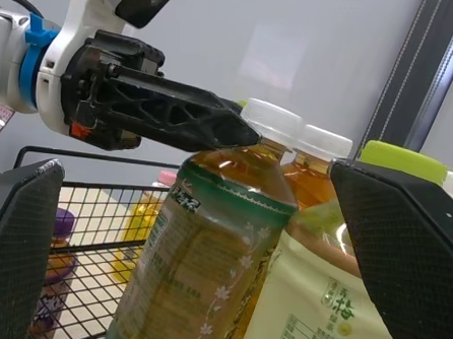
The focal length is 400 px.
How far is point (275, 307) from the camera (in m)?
0.163
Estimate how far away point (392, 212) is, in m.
0.075
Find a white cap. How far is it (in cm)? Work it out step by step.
Pixel: (275, 123)
Edge pixels: (243, 107), (298, 134)
Apparent size = sqrt((298 - 243)**2 + (134 - 107)**2) = 61 px
Real size ~ 2.9 cm
Depth = focal length * real size / apparent size = 400 * 2.9 / 61 = 19.0 cm
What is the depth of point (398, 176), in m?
0.081
